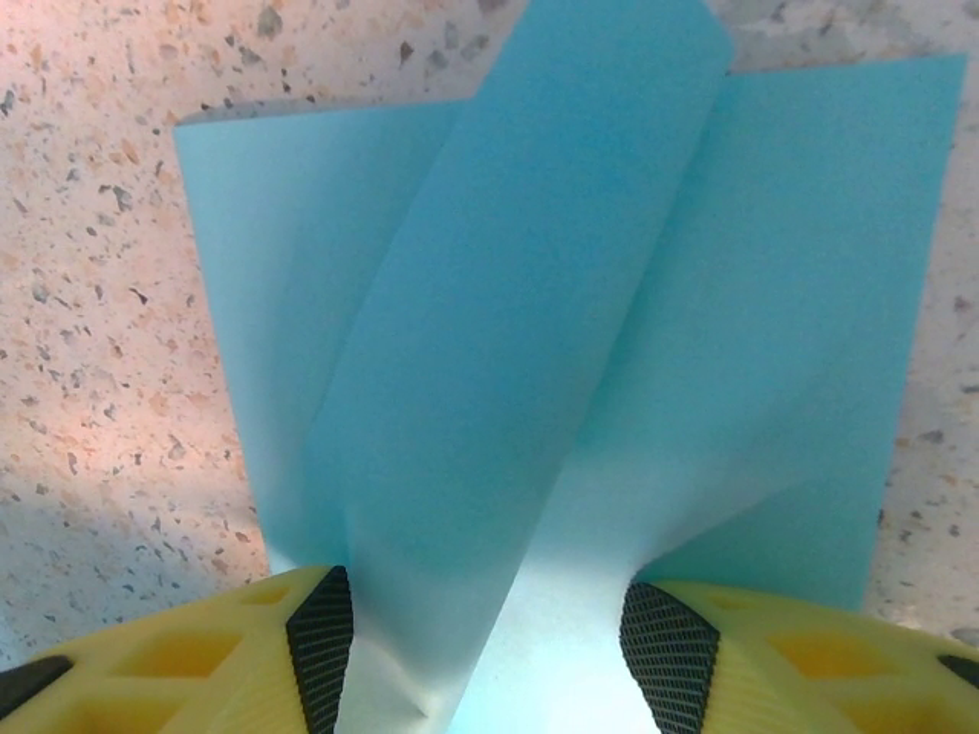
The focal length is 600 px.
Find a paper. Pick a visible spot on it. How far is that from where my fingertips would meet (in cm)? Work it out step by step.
Where the fingertips would meet: at (500, 595), depth ≈ 9.3 cm
Paper: at (450, 366), depth ≈ 8.3 cm
Ahead = object depth − fingertip depth = 8.3 − 9.3 = -1.0 cm
Right of the fingertips ≈ -0.7 cm
Down from the fingertips ≈ -3.6 cm
Total distance = √(ahead² + right² + down²) = √((-1.0)² + (-0.7)² + (-3.6)²) = 3.8 cm
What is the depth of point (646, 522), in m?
0.08
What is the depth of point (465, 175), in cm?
7.3
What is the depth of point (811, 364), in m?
0.07
